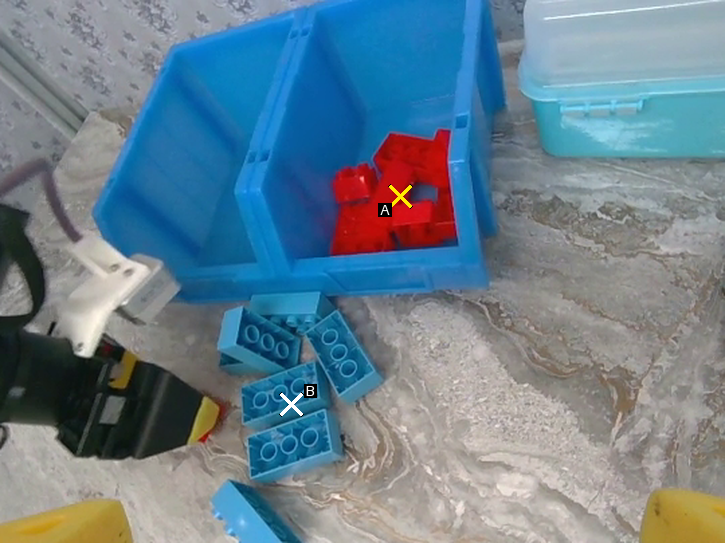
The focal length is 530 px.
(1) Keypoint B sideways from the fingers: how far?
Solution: 65 millimeters left.
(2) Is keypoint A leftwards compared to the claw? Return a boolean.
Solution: False
